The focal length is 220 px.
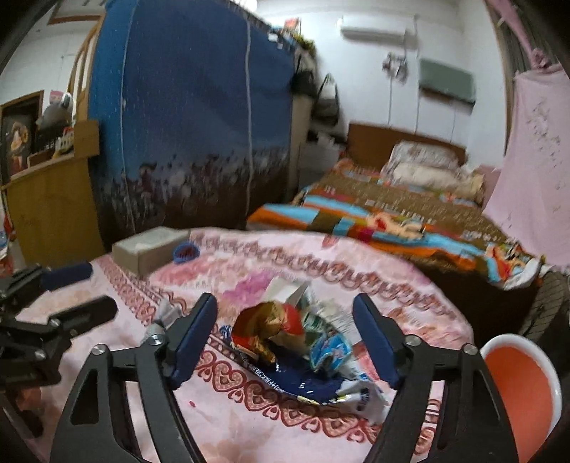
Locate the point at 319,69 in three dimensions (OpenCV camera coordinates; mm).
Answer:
(448, -2051, 2082)

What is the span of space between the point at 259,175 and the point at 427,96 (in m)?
2.163

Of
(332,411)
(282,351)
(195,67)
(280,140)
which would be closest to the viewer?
(332,411)

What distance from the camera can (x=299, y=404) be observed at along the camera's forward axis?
13.1 centimetres

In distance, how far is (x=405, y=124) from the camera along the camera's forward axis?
6.427ft

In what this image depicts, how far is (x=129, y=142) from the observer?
605mm

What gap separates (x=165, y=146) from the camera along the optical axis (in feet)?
2.432

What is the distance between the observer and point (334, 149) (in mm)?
2029

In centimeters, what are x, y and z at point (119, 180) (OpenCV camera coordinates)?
(-63.1, -22.0, 65.5)

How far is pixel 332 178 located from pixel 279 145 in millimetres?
501

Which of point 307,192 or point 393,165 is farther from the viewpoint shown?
point 393,165

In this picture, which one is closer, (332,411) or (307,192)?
(332,411)

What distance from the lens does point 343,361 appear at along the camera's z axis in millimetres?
145

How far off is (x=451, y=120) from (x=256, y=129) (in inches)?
87.29

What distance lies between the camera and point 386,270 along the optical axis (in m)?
0.281

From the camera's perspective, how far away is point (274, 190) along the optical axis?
5.716 feet

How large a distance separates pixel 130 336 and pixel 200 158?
91.6 centimetres

